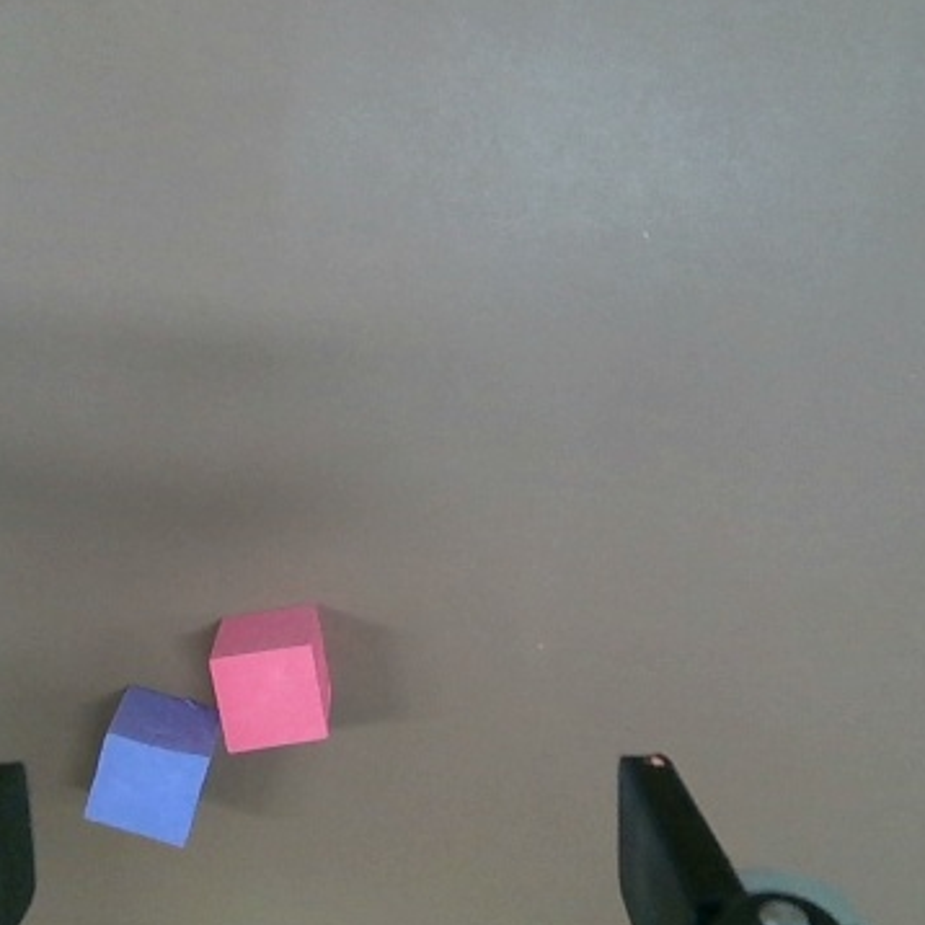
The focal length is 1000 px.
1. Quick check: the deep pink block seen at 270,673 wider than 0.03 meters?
Yes.
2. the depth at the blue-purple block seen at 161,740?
0.581 meters.
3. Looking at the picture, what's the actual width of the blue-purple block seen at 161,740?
0.062 meters.
